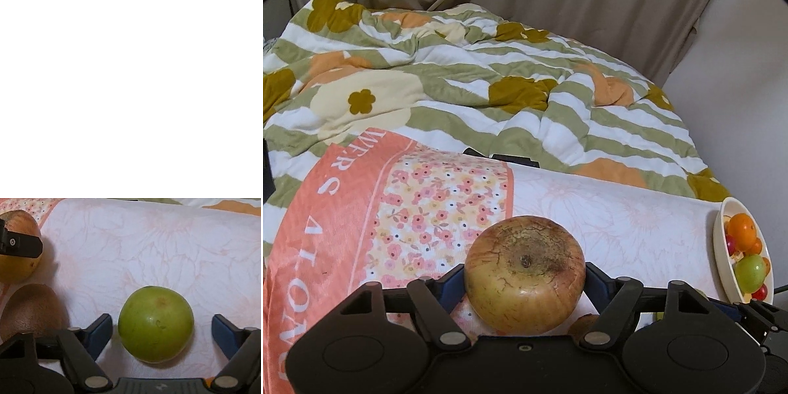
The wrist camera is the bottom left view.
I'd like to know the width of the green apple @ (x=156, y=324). Approximately 5.1 centimetres
